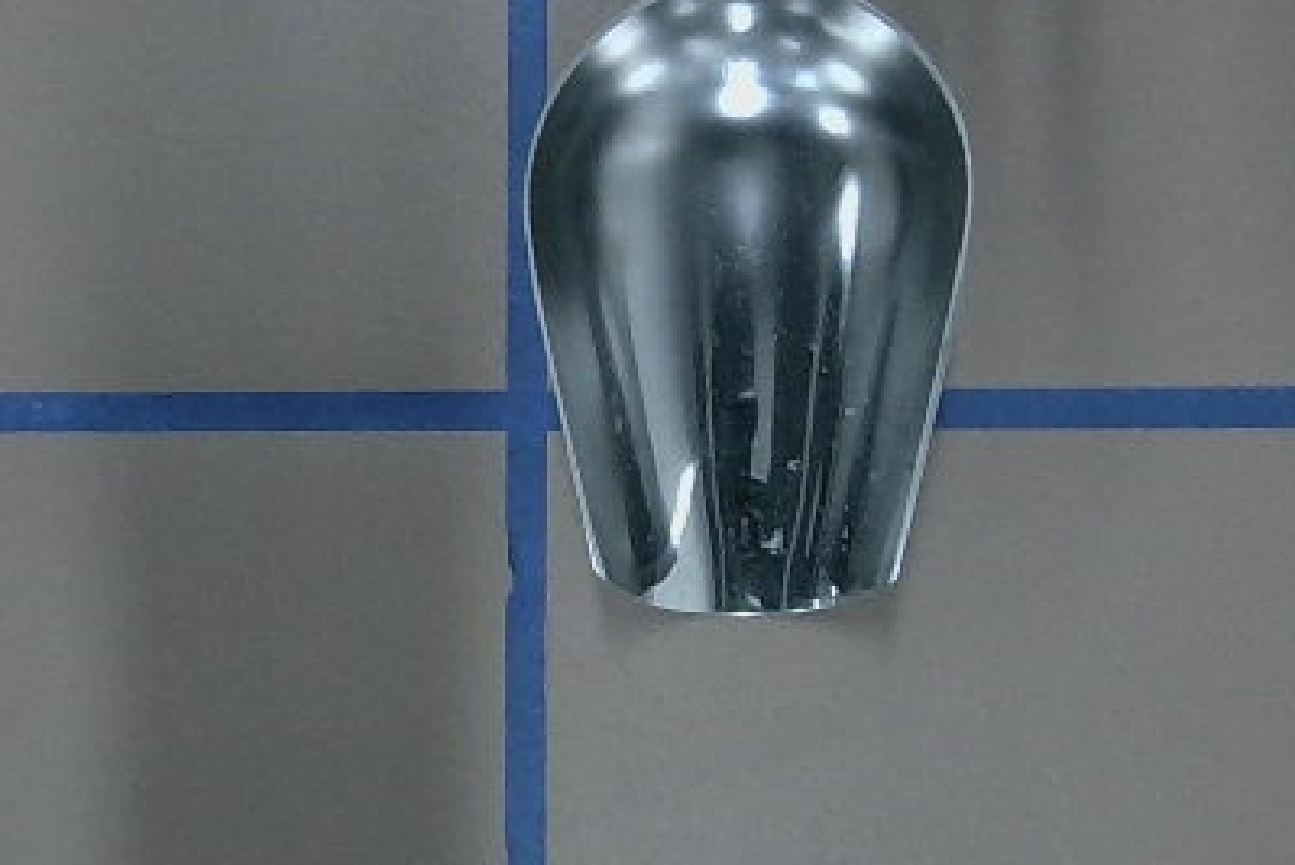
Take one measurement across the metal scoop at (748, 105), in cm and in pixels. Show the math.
True size ~ 8.7 cm
Endpoints: (548, 105), (953, 105)
Apparent size = 953 - 548 = 405 px
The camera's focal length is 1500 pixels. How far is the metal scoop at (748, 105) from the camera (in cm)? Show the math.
Depth = focal length * true size / apparent size = 1500 * 8.7 / 405 = 32.2 cm
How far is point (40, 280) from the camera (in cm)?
37.9
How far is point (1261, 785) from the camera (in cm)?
35.5
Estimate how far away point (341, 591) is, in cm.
37.2
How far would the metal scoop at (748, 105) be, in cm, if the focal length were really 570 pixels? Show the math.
Depth = focal length * true size / apparent size = 570 * 8.7 / 405 = 12.2 cm
